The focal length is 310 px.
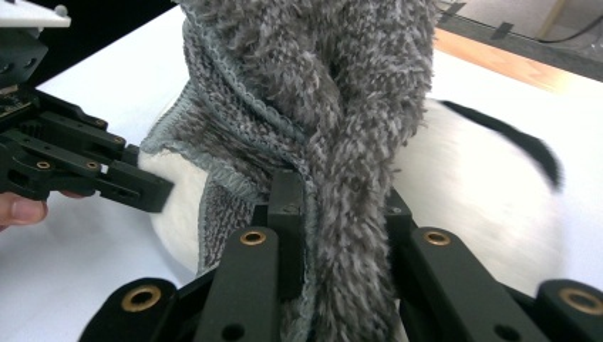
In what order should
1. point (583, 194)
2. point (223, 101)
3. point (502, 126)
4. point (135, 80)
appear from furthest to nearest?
point (135, 80)
point (502, 126)
point (583, 194)
point (223, 101)

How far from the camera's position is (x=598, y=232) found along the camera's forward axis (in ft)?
0.71

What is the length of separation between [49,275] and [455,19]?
5.480 feet

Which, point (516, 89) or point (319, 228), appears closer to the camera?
point (319, 228)

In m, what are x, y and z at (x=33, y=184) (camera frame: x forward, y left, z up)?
(0.157, 0.137, -0.007)

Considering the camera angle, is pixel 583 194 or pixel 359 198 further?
pixel 583 194

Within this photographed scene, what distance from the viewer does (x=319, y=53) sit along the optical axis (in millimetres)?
99

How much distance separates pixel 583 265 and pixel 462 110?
151mm

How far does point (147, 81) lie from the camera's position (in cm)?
36.9

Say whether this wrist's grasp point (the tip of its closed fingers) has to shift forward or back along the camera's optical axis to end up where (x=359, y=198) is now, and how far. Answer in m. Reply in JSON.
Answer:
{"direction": "back", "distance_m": 0.035}

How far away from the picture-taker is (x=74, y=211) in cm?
27.8

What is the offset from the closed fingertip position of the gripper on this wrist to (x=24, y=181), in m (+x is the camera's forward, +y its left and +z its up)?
(0.046, 0.151, 0.001)

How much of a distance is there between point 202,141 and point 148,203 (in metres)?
0.10

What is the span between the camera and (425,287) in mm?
62

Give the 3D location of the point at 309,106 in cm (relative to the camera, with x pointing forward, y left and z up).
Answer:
(9.1, -0.2, 1.9)

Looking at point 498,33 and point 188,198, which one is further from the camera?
point 498,33

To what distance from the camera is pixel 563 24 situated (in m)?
1.24

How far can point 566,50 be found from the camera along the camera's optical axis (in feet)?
3.99

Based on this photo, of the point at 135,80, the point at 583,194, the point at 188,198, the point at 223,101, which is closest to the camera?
the point at 223,101

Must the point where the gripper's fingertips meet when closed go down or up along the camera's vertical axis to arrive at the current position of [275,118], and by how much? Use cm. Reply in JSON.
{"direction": "up", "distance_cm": 2.3}

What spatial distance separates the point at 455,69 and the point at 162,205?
0.31 metres

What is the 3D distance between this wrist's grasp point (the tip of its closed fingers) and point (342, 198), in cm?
3.5

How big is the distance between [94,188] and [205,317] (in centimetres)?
16.0

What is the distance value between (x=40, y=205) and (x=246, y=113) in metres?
0.15

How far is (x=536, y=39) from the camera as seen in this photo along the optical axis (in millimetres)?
1286

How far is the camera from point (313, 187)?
9.0 centimetres

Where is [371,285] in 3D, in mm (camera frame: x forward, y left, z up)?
(70, -16, -26)
